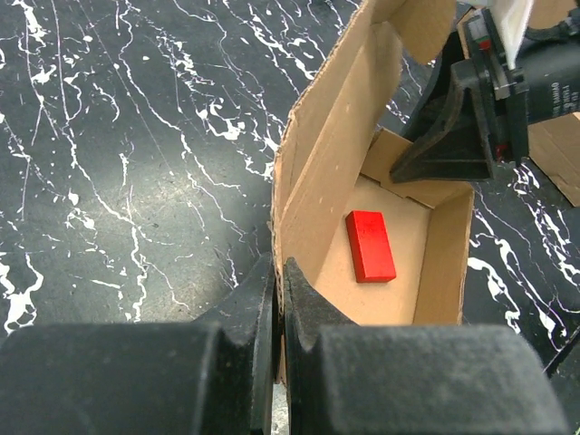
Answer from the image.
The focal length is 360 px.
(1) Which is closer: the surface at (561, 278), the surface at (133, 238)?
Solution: the surface at (133, 238)
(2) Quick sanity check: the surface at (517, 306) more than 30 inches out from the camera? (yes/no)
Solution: no
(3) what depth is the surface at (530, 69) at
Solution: approx. 8.4 inches
